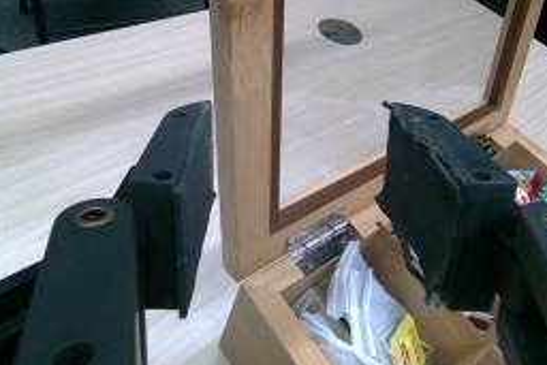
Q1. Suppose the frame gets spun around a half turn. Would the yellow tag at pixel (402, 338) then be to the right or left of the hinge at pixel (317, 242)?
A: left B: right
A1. A

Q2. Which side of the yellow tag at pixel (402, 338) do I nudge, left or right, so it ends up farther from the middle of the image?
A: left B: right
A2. A

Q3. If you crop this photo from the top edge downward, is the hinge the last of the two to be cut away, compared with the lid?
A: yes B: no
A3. A

